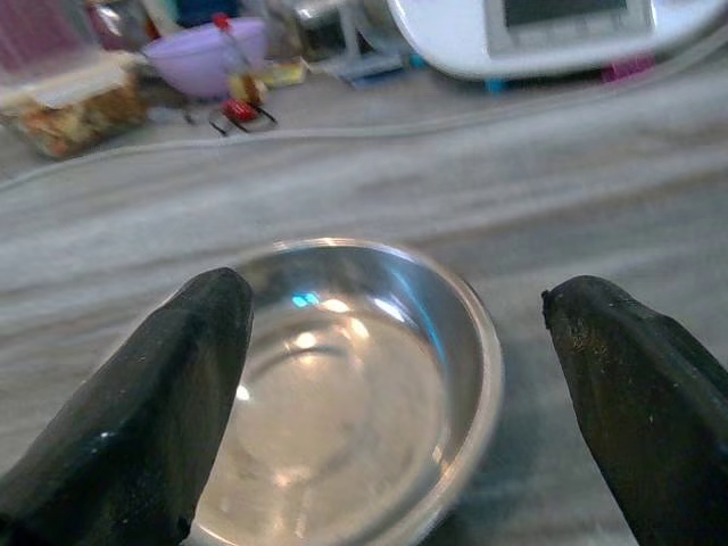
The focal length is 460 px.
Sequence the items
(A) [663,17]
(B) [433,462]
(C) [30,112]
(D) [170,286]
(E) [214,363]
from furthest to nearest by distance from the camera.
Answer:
(C) [30,112]
(A) [663,17]
(D) [170,286]
(B) [433,462]
(E) [214,363]

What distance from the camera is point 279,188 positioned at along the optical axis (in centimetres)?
29.1

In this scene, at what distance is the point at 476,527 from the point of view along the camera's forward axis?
116 mm

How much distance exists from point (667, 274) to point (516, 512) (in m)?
0.109

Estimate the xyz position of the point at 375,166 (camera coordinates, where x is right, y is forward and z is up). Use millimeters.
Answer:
(9, 288, 63)

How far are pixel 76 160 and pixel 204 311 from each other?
42.3cm

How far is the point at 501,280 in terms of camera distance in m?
0.181

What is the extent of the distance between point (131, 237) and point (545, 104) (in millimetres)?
281

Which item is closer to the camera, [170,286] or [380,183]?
[170,286]

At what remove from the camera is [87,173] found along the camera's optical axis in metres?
0.385

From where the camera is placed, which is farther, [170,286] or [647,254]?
[170,286]

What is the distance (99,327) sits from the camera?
0.210m

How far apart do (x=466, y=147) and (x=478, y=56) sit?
110 millimetres

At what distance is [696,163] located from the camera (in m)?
0.223

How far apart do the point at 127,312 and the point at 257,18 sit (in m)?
0.470

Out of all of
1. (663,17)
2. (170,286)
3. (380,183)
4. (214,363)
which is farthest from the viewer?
(663,17)

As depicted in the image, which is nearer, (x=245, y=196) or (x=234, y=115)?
(x=245, y=196)

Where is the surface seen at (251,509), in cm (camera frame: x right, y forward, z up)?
(-3.1, 13.2, -7.0)

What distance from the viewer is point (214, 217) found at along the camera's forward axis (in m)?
0.275

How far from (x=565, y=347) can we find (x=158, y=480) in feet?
0.252

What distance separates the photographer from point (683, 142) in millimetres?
241

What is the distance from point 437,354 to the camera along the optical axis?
0.158 m

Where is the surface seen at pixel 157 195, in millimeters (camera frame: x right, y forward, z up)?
(-141, 319, 50)
